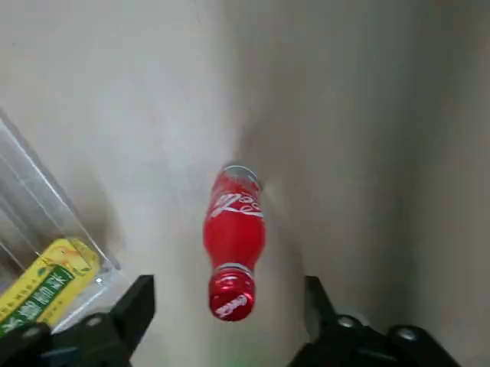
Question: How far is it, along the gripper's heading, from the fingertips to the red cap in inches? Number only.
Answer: 0.6

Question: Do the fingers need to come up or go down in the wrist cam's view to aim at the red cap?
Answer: down

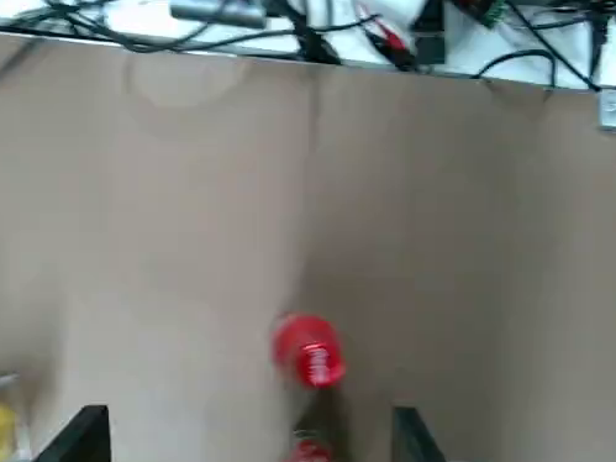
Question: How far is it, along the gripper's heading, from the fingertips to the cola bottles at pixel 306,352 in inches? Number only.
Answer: 5.0

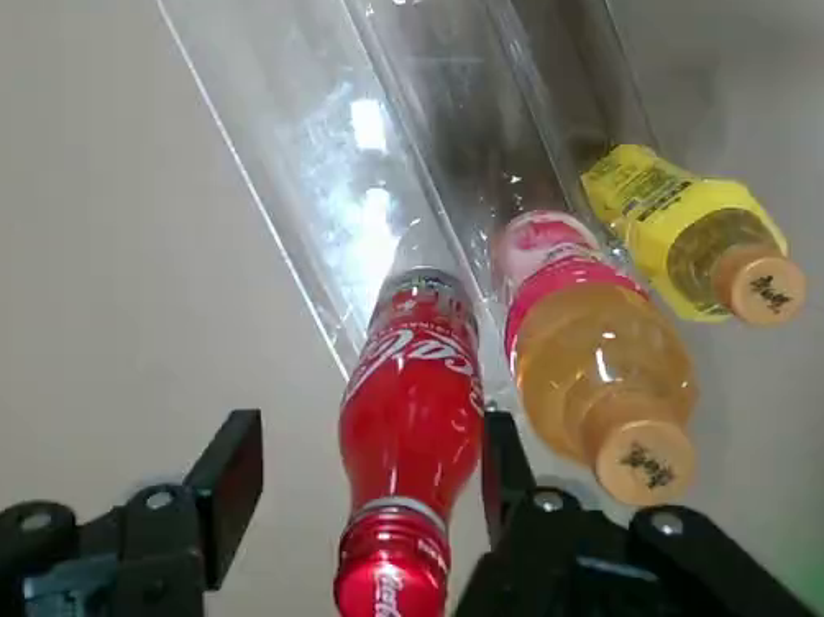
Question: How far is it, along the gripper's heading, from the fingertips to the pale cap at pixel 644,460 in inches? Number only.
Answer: 1.1

